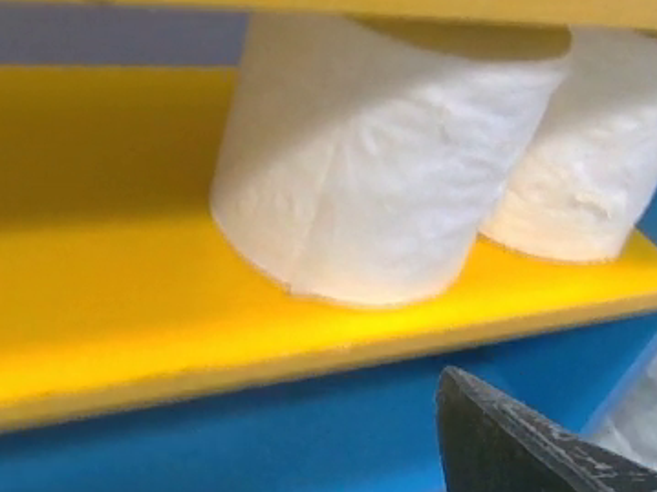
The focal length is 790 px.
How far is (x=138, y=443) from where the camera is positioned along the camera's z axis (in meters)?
0.378

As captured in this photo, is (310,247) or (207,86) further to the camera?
(207,86)

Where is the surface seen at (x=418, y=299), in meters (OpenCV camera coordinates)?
(0.033, 0.021, 0.305)

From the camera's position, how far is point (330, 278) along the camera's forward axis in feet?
0.945

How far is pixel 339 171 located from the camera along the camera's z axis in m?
0.265

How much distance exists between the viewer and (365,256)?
283mm

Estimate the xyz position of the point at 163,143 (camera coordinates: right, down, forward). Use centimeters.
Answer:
(-7.3, -4.5, 34.5)

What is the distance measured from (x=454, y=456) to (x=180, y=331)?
13.9 centimetres

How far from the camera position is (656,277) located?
37.8cm

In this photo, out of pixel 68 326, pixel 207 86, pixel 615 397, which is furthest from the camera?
pixel 615 397

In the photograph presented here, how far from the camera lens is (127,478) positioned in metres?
0.360

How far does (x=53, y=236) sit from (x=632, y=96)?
0.221m

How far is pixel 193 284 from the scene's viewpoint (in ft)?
0.918

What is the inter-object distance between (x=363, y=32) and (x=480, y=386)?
0.135 meters

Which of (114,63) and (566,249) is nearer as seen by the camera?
(566,249)

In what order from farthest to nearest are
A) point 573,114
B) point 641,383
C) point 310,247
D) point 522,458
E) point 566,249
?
point 641,383 → point 566,249 → point 573,114 → point 310,247 → point 522,458

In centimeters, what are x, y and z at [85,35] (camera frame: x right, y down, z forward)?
(-12.8, -11.0, 40.9)

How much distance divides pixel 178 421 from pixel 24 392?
0.591ft

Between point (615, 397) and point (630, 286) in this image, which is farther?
point (615, 397)

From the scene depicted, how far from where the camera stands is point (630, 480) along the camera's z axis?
9.6 cm

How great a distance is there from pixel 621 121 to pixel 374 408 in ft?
0.675

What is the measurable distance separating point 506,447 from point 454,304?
0.662 ft

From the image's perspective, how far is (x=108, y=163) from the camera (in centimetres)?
32.2
